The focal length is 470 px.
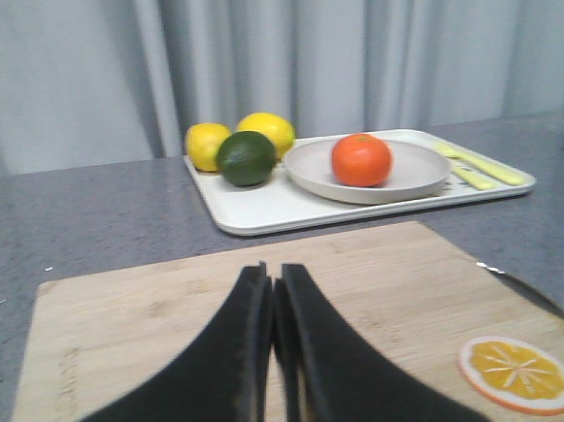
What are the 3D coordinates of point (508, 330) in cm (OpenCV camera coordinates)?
(14.3, 7.5, 31.2)

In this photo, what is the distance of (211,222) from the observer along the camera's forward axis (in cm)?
49.1

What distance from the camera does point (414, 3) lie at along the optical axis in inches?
29.38

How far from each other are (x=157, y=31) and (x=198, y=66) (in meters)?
0.08

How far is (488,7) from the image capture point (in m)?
0.82

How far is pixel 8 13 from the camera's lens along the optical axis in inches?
21.63

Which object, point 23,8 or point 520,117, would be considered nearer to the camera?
point 23,8

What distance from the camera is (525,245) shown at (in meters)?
0.44

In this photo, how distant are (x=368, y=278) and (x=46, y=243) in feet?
0.99

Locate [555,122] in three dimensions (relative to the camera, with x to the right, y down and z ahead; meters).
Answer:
(0.488, -0.158, 0.858)

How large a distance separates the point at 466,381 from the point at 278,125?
1.401 ft

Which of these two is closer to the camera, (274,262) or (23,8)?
(274,262)

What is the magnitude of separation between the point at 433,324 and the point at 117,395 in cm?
19.7

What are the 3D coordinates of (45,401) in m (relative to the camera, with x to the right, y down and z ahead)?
(-0.126, 0.101, 0.258)

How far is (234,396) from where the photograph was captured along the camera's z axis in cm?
6.6

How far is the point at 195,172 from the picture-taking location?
0.60 meters

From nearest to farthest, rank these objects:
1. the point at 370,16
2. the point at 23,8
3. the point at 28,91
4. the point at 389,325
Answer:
the point at 389,325 < the point at 23,8 < the point at 28,91 < the point at 370,16

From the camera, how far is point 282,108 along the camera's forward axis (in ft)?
2.44

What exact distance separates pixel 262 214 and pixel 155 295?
18.0 centimetres

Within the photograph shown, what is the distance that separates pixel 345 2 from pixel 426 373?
593 mm

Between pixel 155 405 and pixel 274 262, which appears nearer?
pixel 155 405

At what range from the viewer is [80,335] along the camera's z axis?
306 mm

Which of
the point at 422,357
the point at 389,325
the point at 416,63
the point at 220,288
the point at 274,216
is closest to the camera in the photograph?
the point at 422,357
